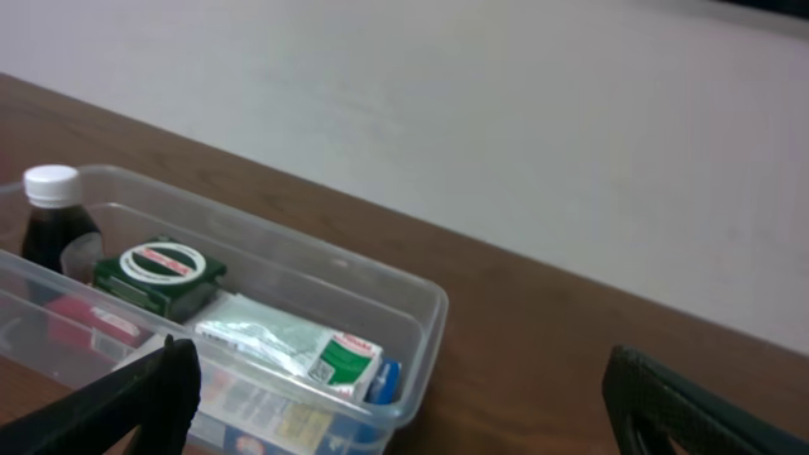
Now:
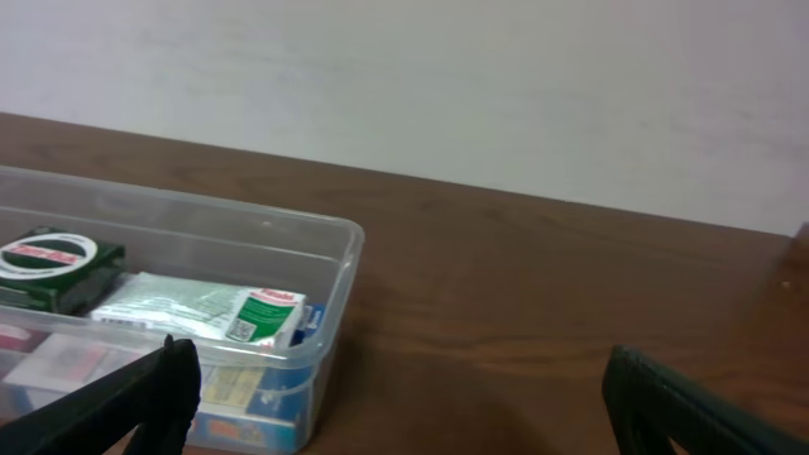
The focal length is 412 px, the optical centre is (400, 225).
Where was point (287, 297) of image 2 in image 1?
[365, 347]
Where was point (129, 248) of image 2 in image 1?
[229, 268]
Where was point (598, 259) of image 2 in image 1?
[665, 365]
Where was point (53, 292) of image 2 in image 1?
[168, 299]
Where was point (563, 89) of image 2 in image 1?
[649, 185]
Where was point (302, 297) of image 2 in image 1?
[379, 350]
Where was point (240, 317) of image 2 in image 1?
[322, 358]
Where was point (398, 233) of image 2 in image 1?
[463, 296]
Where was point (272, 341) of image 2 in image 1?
[351, 390]
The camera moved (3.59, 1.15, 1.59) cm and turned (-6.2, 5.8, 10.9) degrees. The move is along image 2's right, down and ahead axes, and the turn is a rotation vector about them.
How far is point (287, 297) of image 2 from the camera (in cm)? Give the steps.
In image 1: (365, 347)
Lens distortion: small
Without the rotation = (365, 347) rotated by (6.2, -5.8, -10.9) degrees = (344, 309)
Parallax in x = 344 - 287 = 57 px
Pixels from centre = 344 - 400 = -56 px
Depth = (focal length * move right - pixels from centre * move ahead) / parallax = (412 * 3.59 - (-56) * 1.59) / 57 = (1479.08 - (-89.04)) / 57 = 1568.12 / 57 = 27.5 cm
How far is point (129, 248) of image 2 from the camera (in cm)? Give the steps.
In image 1: (229, 268)
Lens distortion: small
Without the rotation = (229, 268) rotated by (6.2, -5.8, -10.9) degrees = (188, 261)
Parallax in x = 188 - 129 = 59 px
Pixels from centre = 188 - 400 = -212 px
Depth = (focal length * move right - pixels from centre * move ahead) / parallax = (412 * 3.59 - (-212) * 1.59) / 59 = (1479.08 - (-337.08)) / 59 = 1816.16 / 59 = 30.8 cm
